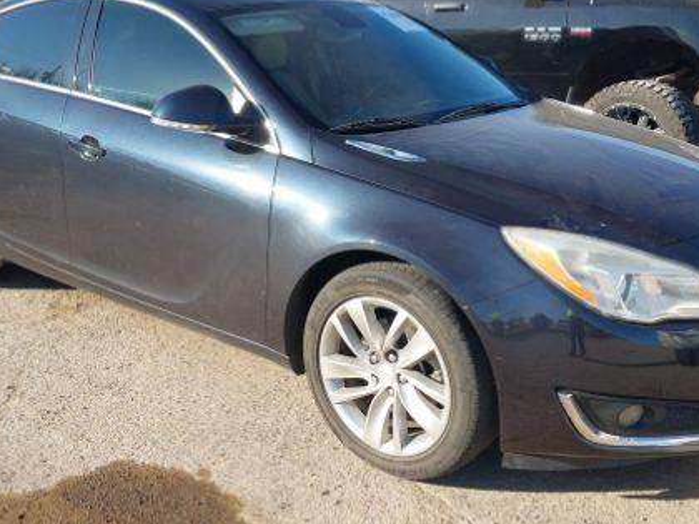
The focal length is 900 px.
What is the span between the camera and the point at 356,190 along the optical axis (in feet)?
10.0

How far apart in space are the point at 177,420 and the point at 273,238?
0.85m

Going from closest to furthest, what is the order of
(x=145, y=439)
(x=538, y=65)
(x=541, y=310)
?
(x=541, y=310) < (x=145, y=439) < (x=538, y=65)

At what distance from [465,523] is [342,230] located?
1037 millimetres

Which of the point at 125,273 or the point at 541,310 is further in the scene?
the point at 125,273

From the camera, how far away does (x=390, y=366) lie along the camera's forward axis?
3.04 m

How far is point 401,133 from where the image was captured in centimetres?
340

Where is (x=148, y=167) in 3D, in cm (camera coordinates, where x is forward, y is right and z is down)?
(362, -80, -38)

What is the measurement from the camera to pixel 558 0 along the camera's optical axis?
262 inches

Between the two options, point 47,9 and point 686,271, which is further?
point 47,9

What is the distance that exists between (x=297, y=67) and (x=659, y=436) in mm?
1944

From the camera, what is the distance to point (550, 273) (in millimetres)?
2718

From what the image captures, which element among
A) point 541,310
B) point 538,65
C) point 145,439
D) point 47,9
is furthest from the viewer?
point 538,65

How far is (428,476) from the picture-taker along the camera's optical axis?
9.95 ft

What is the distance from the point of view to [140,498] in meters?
2.99

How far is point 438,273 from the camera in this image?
2.82 m

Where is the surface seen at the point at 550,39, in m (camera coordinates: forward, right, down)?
(6.69, 1.50, -1.67)

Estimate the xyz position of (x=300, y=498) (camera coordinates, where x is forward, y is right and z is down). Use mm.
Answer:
(3006, -164, 789)

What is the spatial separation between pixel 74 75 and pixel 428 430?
7.53ft

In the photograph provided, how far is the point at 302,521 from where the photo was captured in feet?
9.47

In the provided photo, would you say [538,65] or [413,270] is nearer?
[413,270]

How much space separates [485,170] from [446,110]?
0.78 m

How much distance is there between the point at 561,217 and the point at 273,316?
44.6 inches
